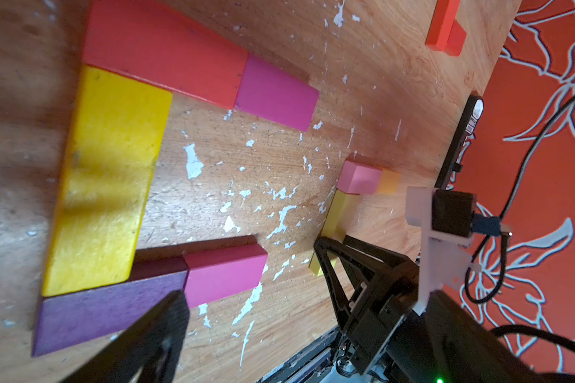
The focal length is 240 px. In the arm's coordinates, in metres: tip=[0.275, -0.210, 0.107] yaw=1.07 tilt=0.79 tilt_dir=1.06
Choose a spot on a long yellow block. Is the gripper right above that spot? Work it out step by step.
Long yellow block: pixel (121, 111)
Where the gripper would land: (203, 203)
Offset right in the image: about -0.027 m
Offset up in the image: about 0.062 m
Image right, in the arm's axes = (cos(yaw), sin(yaw)) = (cos(1.07), sin(1.07)) = (0.480, 0.877)
Image up, in the arm's axes = (-sin(yaw), cos(yaw)) = (-0.877, 0.480)
Move = offset right * image right + offset up * image up = -0.027 * (0.480, 0.877) + 0.062 * (-0.877, 0.480) = (-0.067, 0.006) m
Target = tip + move = (0.275, -0.210) + (-0.067, 0.006) = (0.208, -0.204) m
Distance to move = sqrt((-0.067)^2 + 0.006^2) = 0.067 m
Lined up (within 0.02 m)? 0.067 >= 0.02, so no
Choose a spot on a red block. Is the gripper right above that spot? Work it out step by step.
Red block: pixel (143, 41)
Where the gripper would land: (203, 203)
Offset right in the image: about -0.013 m
Offset up in the image: about 0.085 m
Image right, in the arm's axes = (cos(yaw), sin(yaw)) = (cos(1.07), sin(1.07)) = (0.480, 0.877)
Image up, in the arm's axes = (-sin(yaw), cos(yaw)) = (-0.877, 0.480)
Move = offset right * image right + offset up * image up = -0.013 * (0.480, 0.877) + 0.085 * (-0.877, 0.480) = (-0.081, 0.029) m
Target = tip + move = (0.275, -0.210) + (-0.081, 0.029) = (0.194, -0.181) m
Distance to move = sqrt((-0.081)^2 + 0.029^2) = 0.086 m
Lined up (within 0.02 m)? 0.086 >= 0.02, so no
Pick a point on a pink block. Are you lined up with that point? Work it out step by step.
Pink block: pixel (225, 272)
Where the gripper would land: (203, 203)
Offset right in the image: about 0.000 m
Offset up in the image: about -0.046 m
Image right, in the arm's axes = (cos(yaw), sin(yaw)) = (cos(1.07), sin(1.07)) = (0.480, 0.877)
Image up, in the arm's axes = (-sin(yaw), cos(yaw)) = (-0.877, 0.480)
Move = offset right * image right + offset up * image up = 0.000 * (0.480, 0.877) + (-0.046) * (-0.877, 0.480) = (0.040, -0.022) m
Target = tip + move = (0.275, -0.210) + (0.040, -0.022) = (0.315, -0.232) m
Distance to move = sqrt(0.040^2 + (-0.022)^2) = 0.046 m
Lined up (within 0.02 m)? 0.046 >= 0.02, so no
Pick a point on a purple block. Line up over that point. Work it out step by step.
Purple block: pixel (273, 96)
Where the gripper would land: (203, 203)
Offset right in the image: about 0.047 m
Offset up in the image: about 0.056 m
Image right, in the arm's axes = (cos(yaw), sin(yaw)) = (cos(1.07), sin(1.07)) = (0.480, 0.877)
Image up, in the arm's axes = (-sin(yaw), cos(yaw)) = (-0.877, 0.480)
Move = offset right * image right + offset up * image up = 0.047 * (0.480, 0.877) + 0.056 * (-0.877, 0.480) = (-0.027, 0.068) m
Target = tip + move = (0.275, -0.210) + (-0.027, 0.068) = (0.248, -0.142) m
Distance to move = sqrt((-0.027)^2 + 0.068^2) = 0.073 m
Lined up before the move (within 0.02 m)? 0.073 >= 0.02, so no
